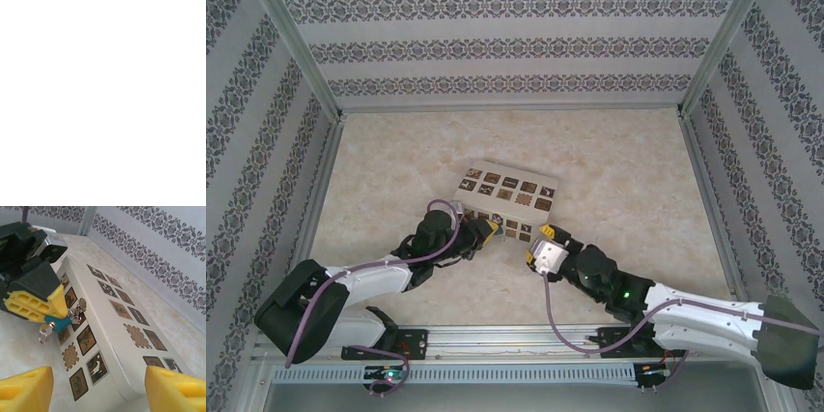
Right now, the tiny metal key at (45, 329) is 11 centimeters from the gripper tips.
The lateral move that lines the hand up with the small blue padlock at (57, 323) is 5 centimeters left.
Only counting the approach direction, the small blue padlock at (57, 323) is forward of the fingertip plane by 10 centimeters.
